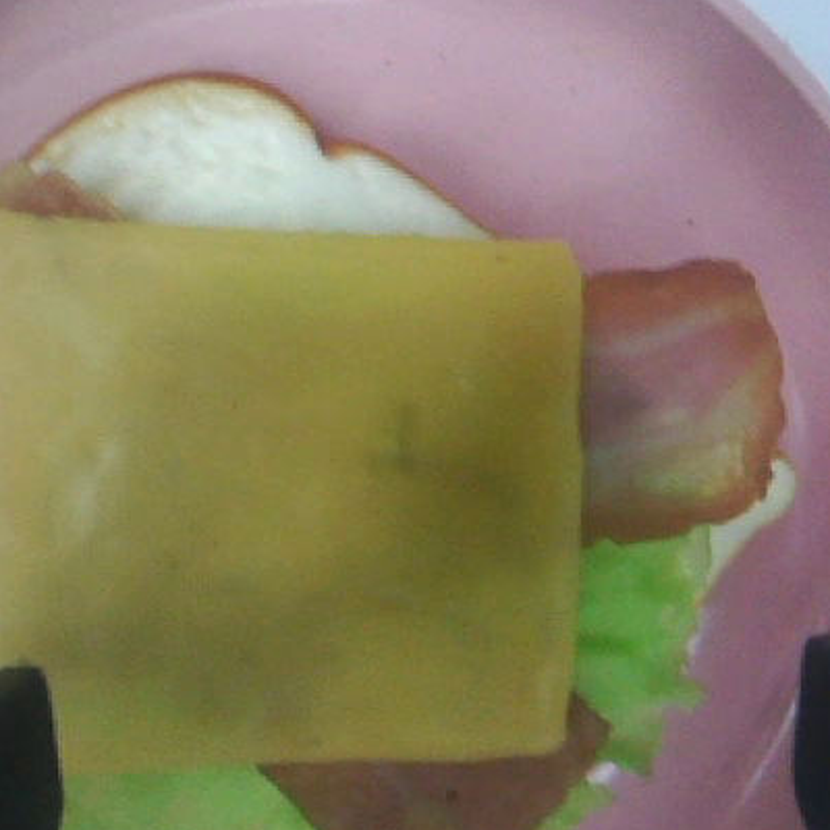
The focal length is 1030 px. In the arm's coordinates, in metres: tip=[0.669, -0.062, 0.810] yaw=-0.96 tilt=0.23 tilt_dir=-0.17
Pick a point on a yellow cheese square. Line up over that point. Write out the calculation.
Yellow cheese square: at (270, 482)
Where the gripper would land: (376, 630)
Gap right in the picture ≈ -0.015 m
Gap up in the picture ≈ 0.022 m
Picture right, in the arm's axes = (cos(yaw), sin(yaw)) = (cos(-0.96), sin(-0.96)) = (0.574, -0.819)
Picture up, in the arm's axes = (-sin(yaw), cos(yaw)) = (0.819, 0.574)
Move = gap right * picture right + gap up * picture up = -0.015 * (0.574, -0.819) + 0.022 * (0.819, 0.574) = (0.009, 0.025) m
Goal = tip + move = (0.669, -0.062) + (0.009, 0.025) = (0.678, -0.037) m
Distance to move = sqrt(0.009^2 + 0.025^2) = 0.027 m
Lined up to begin with (within 0.02 m)? 0.027 >= 0.02, so no
